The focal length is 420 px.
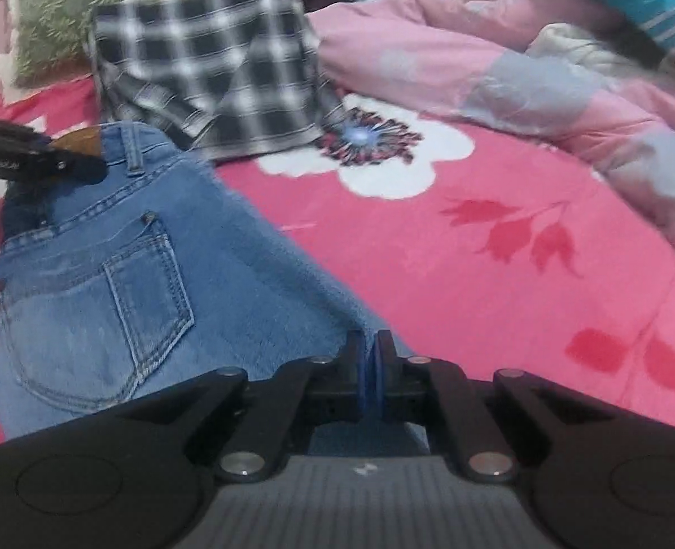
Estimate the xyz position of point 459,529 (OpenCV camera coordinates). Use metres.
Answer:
(0.015, 0.032, 0.044)

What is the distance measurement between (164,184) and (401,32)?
1.407 feet

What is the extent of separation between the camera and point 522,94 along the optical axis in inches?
18.16

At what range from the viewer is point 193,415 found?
70 mm

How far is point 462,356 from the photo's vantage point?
25.7 cm

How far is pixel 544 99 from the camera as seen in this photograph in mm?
456

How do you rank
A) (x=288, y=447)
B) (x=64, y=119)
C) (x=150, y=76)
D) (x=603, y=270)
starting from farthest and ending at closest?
(x=64, y=119) > (x=150, y=76) > (x=603, y=270) > (x=288, y=447)

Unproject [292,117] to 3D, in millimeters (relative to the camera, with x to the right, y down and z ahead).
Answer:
(-50, -165, 424)

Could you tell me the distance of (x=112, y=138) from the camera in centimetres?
26.0

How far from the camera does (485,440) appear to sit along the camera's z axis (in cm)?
6.2

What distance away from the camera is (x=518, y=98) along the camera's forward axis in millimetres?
465

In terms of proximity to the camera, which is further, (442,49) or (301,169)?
(442,49)

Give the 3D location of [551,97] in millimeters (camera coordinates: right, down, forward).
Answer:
(270, -222, 453)

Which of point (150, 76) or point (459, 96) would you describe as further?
point (459, 96)

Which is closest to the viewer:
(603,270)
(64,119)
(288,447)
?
(288,447)

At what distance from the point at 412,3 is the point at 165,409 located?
0.80m

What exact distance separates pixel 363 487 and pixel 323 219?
298mm

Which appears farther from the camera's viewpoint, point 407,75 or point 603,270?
point 407,75

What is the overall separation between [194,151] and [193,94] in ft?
0.22

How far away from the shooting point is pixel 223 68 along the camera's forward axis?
0.40m

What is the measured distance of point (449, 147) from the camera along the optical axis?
0.46 metres

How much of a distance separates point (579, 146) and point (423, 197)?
26.9 centimetres

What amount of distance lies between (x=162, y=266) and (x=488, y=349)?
0.20 m
